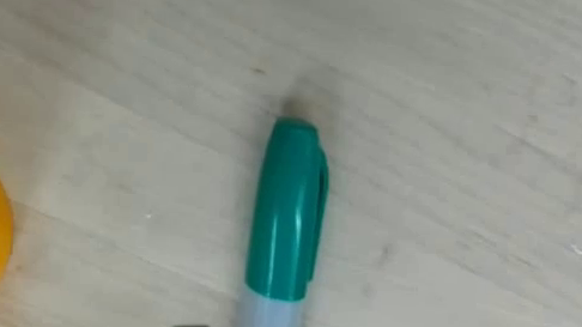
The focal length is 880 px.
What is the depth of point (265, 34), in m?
0.250
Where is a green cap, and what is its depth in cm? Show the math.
Pixel: (295, 173)
Opposite edges: (274, 299), (304, 121)
Size in pixels = sqrt((304 - 274)^2 + (299 - 121)^2) = 181 px
True size: about 5.3 cm
Distance from the camera = focal length * true size / size in pixels = 880 * 5.3 / 181 = 25.8 cm
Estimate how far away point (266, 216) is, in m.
0.252
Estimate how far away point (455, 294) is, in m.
0.275
